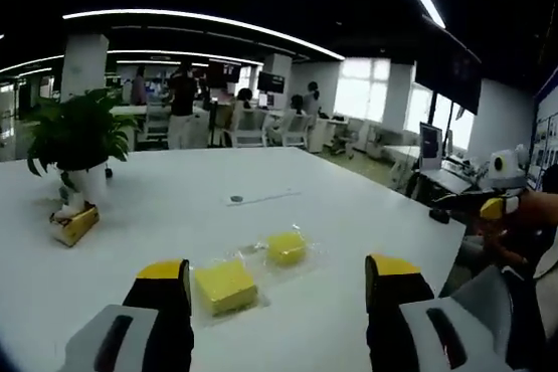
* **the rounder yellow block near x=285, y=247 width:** 3.2 inches.
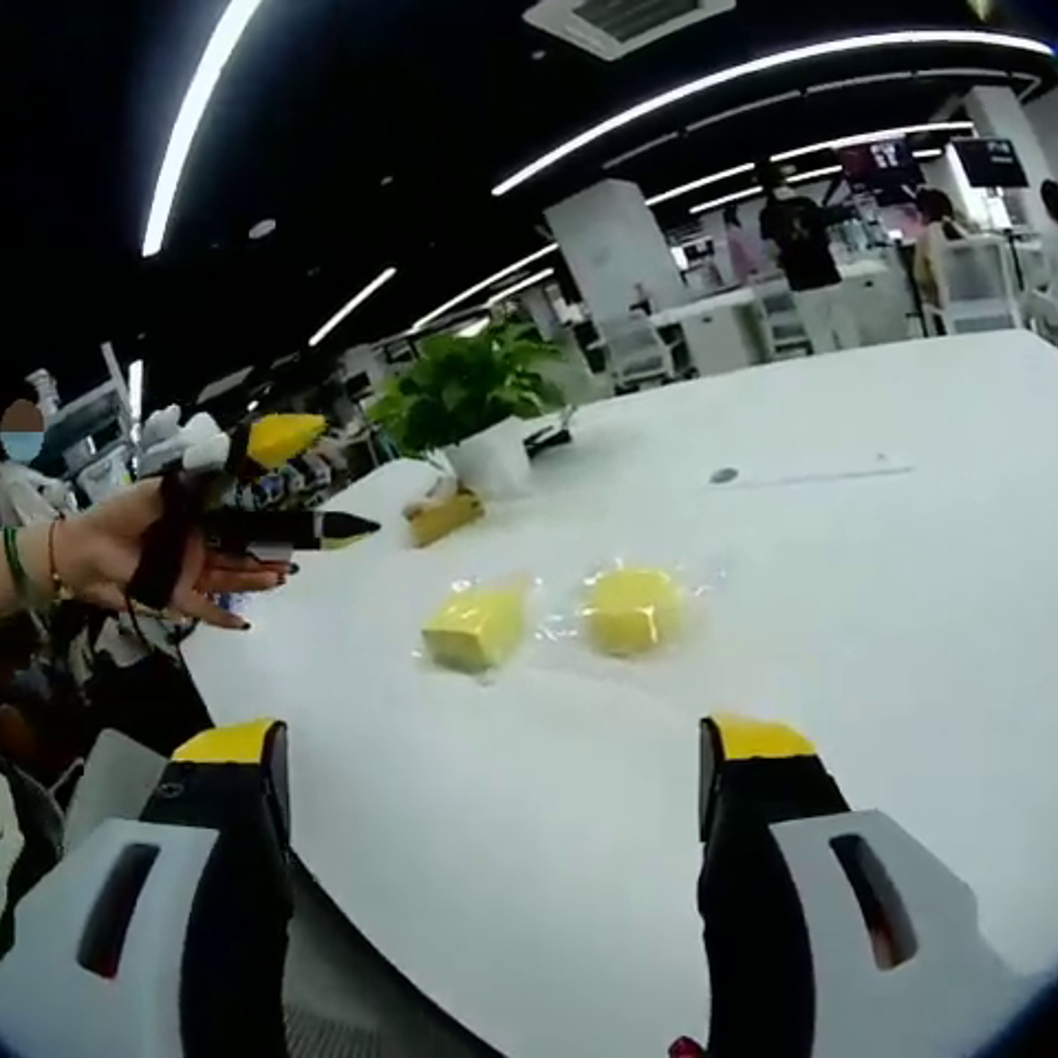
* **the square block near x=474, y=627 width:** 4.0 inches.
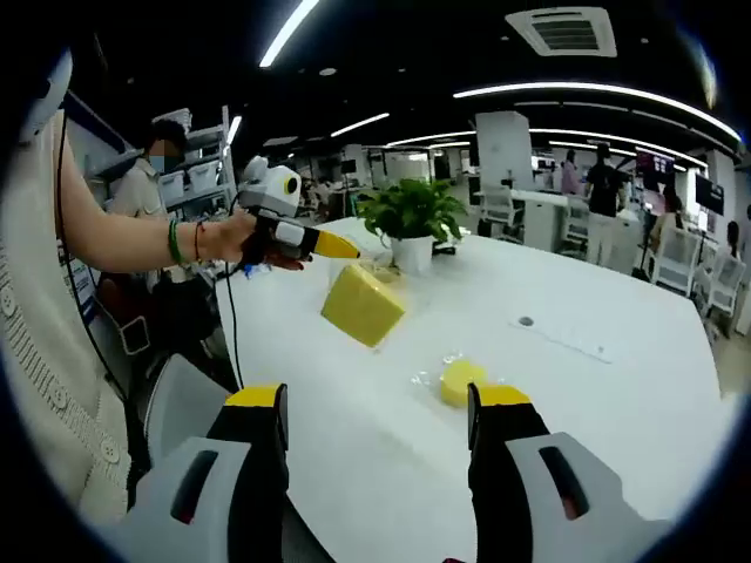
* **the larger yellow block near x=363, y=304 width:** 3.4 inches.
